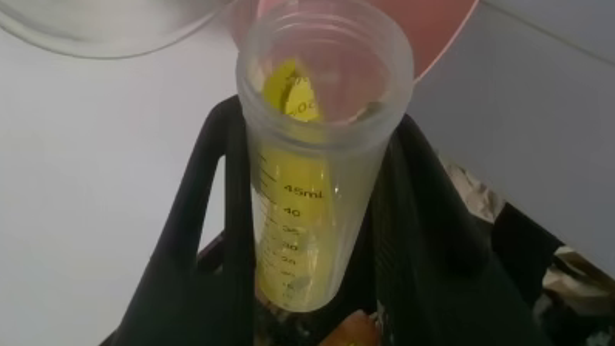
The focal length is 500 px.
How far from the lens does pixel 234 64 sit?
0.285m

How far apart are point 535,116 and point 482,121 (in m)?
0.071

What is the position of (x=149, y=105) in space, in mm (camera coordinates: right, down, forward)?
(-86, -36, 264)

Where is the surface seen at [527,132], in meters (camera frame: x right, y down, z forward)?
(0.212, -0.041, 0.502)

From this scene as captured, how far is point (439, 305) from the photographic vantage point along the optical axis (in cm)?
7.7

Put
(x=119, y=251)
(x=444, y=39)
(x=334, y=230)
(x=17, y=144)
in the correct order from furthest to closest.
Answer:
(x=119, y=251)
(x=444, y=39)
(x=17, y=144)
(x=334, y=230)

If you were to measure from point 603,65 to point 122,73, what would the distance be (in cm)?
33.3

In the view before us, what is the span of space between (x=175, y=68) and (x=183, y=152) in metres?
0.062

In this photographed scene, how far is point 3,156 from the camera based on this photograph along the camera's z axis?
0.225 metres

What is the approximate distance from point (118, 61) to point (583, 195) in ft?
1.487

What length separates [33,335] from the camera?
1.044 ft

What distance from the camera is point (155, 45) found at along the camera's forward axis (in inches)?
9.53

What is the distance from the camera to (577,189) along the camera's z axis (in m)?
0.503

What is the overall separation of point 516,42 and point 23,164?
1.251 ft

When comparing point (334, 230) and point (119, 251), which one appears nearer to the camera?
point (334, 230)

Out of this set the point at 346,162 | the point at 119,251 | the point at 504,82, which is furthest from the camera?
the point at 504,82

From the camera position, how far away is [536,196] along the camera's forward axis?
56.4 cm

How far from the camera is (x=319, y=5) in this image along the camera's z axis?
0.339 ft

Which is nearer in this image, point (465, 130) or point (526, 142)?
point (526, 142)

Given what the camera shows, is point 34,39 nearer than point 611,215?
Yes

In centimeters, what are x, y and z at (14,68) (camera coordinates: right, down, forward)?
(-12.5, -4.4, 20.2)

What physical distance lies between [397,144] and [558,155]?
0.441m

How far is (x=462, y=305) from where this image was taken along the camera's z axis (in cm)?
7.8
